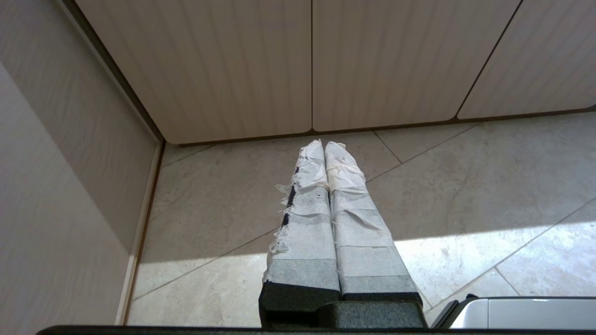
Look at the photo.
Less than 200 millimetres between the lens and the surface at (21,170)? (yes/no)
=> No.
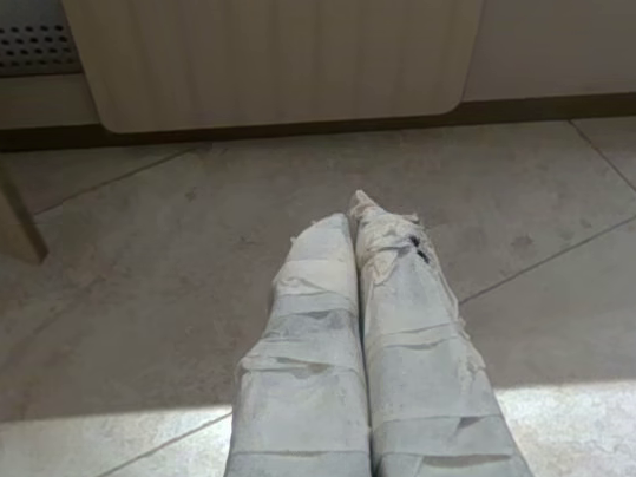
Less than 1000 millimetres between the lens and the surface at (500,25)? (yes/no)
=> Yes.
